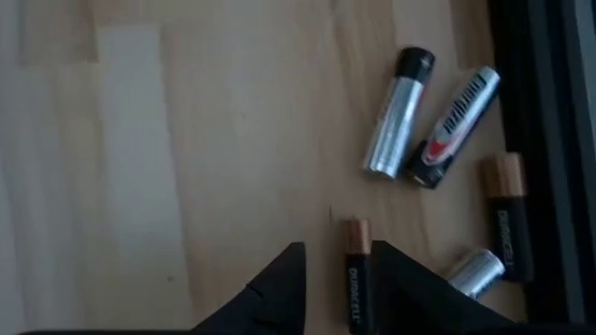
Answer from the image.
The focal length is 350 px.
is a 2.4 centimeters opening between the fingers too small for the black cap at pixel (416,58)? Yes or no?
No.

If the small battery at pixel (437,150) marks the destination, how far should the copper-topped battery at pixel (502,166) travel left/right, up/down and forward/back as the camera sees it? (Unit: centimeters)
3 centimeters to the left / 1 centimeter up / 0 centimeters back.

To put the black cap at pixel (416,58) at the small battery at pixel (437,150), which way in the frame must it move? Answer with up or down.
Down.

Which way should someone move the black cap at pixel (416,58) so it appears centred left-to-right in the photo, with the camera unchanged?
Left.

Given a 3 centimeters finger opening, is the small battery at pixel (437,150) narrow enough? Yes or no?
Yes.

